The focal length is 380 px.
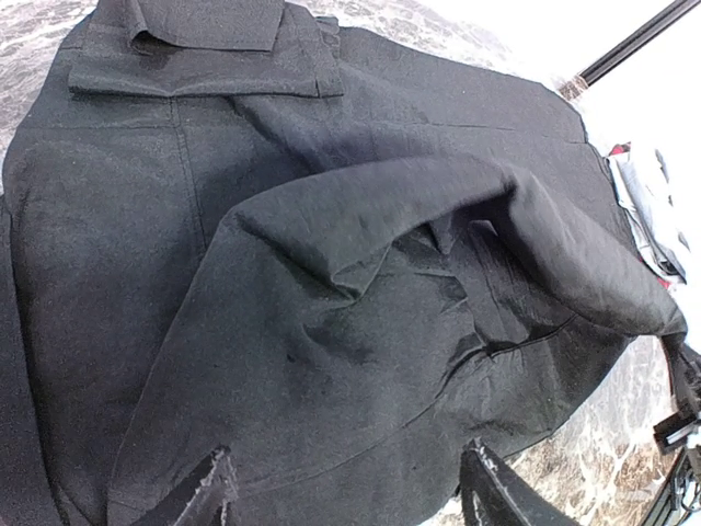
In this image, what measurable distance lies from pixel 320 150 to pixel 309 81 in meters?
0.049

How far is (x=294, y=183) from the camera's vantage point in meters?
0.186

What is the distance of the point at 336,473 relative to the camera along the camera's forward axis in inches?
6.62

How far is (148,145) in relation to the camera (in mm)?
179

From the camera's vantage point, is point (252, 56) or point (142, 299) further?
point (252, 56)

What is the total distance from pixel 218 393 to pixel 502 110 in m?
0.367

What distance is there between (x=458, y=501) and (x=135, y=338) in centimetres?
21.2

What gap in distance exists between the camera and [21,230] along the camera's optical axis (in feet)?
0.431

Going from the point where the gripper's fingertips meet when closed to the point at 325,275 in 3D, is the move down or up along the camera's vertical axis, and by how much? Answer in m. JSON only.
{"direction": "up", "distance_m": 0.049}

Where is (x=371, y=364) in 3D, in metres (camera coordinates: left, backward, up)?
(-0.016, -0.193, -0.052)

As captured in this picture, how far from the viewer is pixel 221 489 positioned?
8.0 cm

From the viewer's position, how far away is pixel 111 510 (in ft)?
0.379

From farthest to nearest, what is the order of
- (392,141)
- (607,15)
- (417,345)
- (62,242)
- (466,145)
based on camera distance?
(607,15)
(466,145)
(392,141)
(417,345)
(62,242)

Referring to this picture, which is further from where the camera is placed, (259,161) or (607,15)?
(607,15)

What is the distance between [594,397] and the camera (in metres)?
0.290

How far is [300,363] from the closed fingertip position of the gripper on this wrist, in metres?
0.090

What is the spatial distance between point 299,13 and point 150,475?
29.3 cm

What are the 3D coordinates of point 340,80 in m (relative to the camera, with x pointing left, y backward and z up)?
(0.001, -0.228, 0.121)

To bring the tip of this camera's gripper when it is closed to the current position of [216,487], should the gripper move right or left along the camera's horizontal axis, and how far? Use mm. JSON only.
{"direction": "left", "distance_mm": 32}

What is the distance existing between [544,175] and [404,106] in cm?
17.3

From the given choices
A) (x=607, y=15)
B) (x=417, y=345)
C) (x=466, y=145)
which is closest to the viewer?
(x=417, y=345)

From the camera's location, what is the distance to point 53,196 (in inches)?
5.62

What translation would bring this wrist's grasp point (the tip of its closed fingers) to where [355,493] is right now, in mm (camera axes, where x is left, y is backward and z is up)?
(-5, -75, -63)

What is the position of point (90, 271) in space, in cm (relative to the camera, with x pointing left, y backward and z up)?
(11.6, -14.8, -0.3)

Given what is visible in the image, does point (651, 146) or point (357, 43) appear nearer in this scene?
point (357, 43)

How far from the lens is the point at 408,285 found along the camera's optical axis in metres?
0.219

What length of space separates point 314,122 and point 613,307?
0.265 meters
